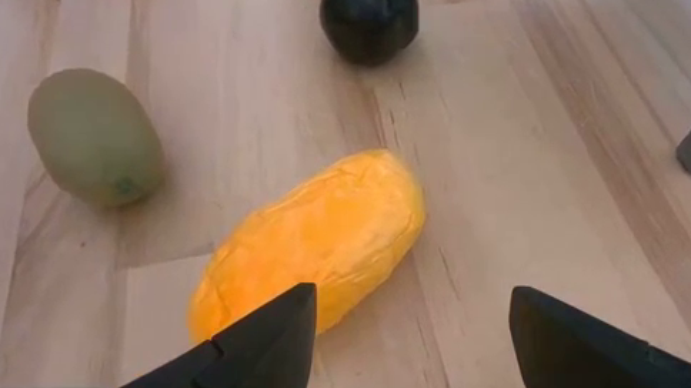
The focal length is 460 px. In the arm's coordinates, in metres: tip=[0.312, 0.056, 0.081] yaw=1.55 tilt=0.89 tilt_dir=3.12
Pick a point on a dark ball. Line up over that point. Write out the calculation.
Dark ball: at (369, 7)
Going straight down, the gripper lands at: (405, 382)
Gap right in the image ~ -0.017 m
Gap up in the image ~ 0.186 m
Image right, in the arm's axes = (cos(yaw), sin(yaw)) = (cos(1.55), sin(1.55)) = (0.021, 1.000)
Image up, in the arm's axes = (-sin(yaw), cos(yaw)) = (-1.000, 0.021)
Move = gap right * image right + gap up * image up = -0.017 * (0.021, 1.000) + 0.186 * (-1.000, 0.021) = (-0.186, -0.013) m
Target = tip + move = (0.312, 0.056) + (-0.186, -0.013) = (0.126, 0.043) m
Length of the move = sqrt((-0.186)**2 + (-0.013)**2) = 0.186 m
Already lined up (within 0.02 m)? 0.186 >= 0.02, so no
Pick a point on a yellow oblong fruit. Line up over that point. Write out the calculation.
Yellow oblong fruit: at (330, 238)
Going straight down, the gripper lands at: (405, 382)
Gap right in the image ~ -0.030 m
Gap up in the image ~ 0.042 m
Image right, in the arm's axes = (cos(yaw), sin(yaw)) = (cos(1.55), sin(1.55)) = (0.021, 1.000)
Image up, in the arm's axes = (-sin(yaw), cos(yaw)) = (-1.000, 0.021)
Move = gap right * image right + gap up * image up = -0.030 * (0.021, 1.000) + 0.042 * (-1.000, 0.021) = (-0.043, -0.029) m
Target = tip + move = (0.312, 0.056) + (-0.043, -0.029) = (0.269, 0.027) m
Length of the move = sqrt((-0.043)**2 + (-0.029)**2) = 0.052 m
Already lined up (within 0.02 m)? 0.052 >= 0.02, so no
